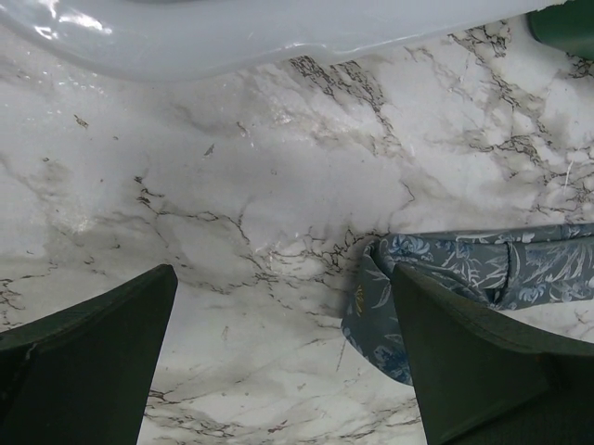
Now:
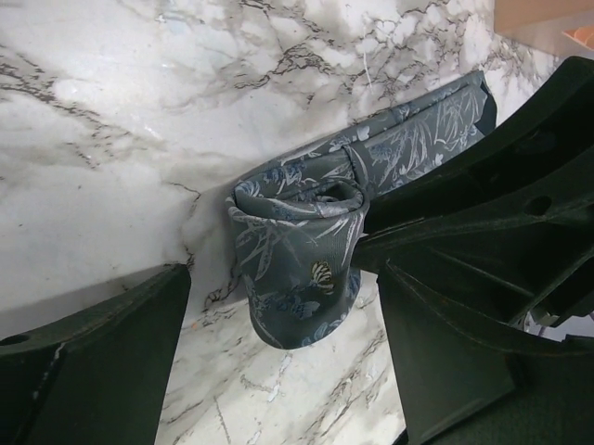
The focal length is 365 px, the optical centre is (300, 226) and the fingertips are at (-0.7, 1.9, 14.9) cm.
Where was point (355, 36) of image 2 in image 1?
[571, 146]
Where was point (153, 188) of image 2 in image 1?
[393, 181]
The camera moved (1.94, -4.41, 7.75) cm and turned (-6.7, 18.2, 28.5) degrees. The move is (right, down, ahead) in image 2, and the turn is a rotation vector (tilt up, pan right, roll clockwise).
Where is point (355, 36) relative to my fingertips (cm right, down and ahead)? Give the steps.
Same point in image 1: (571, 146)
Lens distortion: small
Corrected for the turn = (571, 146) rotated by (6.7, -18.2, -28.5) degrees = (363, 32)
Parallax in x = 363 - 355 = 8 px, too small to triangulate
Depth ≈ 21.5 cm
Right of the camera = (x - centre x) × depth / focal length = (355 - 300) × 21.5 / 365 = 3.2 cm
Down from the camera = (y - centre y) × depth / focal length = (36 - 226) × 21.5 / 365 = -11.2 cm
Offset = (right, down, depth) - fingertips = (3.2, -11.2, 21.5) - (-0.7, 1.9, 14.9) = (3.9, -13.1, 6.6) cm
Is that point where the fingertips would close? no
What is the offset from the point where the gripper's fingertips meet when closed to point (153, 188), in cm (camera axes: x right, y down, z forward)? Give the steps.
Same point in image 1: (393, 181)
Lens distortion: small
Corrected for the turn = (393, 181) rotated by (6.7, -18.2, -28.5) degrees = (237, 128)
Parallax in x = 237 - 153 = 84 px
Pixels from centre = 237 - 300 = -63 px
Depth = (focal length × move right - pixels from centre × move ahead) / parallax = (365 × 1.94 - (-63) × 7.75) / 84 = (708.1 - (-488.25)) / 84 = 1196.35 / 84 = 14.2 cm
Right of the camera = (x - centre x) × depth / focal length = (153 - 300) × 14.2 / 365 = -5.7 cm
Down from the camera = (y - centre y) × depth / focal length = (188 - 226) × 14.2 / 365 = -1.5 cm
Offset = (right, down, depth) - fingertips = (-5.7, -1.5, 14.2) - (-0.7, 1.9, 14.9) = (-5.0, -3.4, -0.7) cm
Is that point where the fingertips would close? no
